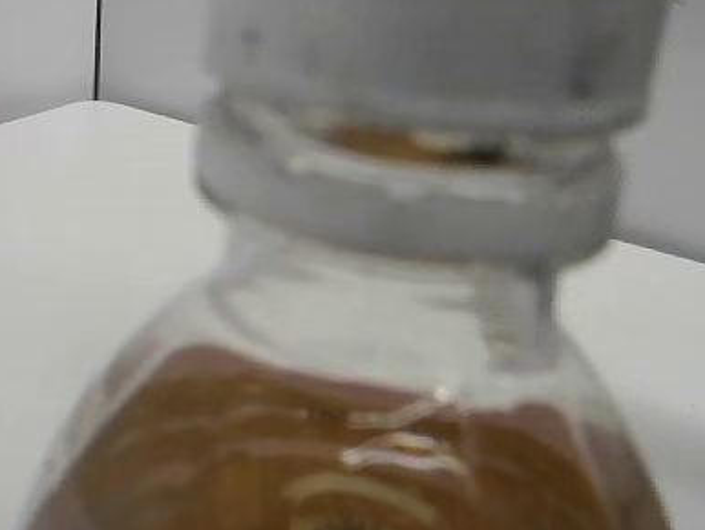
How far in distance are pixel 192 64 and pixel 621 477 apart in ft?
1.544

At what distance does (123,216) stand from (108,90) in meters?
0.246

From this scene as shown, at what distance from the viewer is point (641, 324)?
509 mm

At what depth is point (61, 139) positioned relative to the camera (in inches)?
24.64

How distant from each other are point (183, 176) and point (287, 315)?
0.648 ft

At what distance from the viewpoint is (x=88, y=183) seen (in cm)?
56.2

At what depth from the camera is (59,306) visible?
1.378 feet

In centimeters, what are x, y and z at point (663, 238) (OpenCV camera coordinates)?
(20.8, -1.7, 62.1)

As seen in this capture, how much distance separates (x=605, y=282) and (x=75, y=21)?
0.444 meters

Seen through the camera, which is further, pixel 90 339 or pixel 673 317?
pixel 673 317

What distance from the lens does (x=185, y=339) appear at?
1.328ft

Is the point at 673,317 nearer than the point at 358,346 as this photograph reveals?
No

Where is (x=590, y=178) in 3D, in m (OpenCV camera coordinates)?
(0.160, -0.058, 0.620)

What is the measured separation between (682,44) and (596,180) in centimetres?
9.8

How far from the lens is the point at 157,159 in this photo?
623 millimetres

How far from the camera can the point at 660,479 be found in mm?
377

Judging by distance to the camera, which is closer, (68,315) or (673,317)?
(68,315)

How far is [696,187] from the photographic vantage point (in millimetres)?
604

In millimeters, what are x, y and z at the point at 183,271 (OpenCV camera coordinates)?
(-90, 3, 475)

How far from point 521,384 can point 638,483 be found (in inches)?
2.81

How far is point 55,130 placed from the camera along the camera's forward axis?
0.644 meters
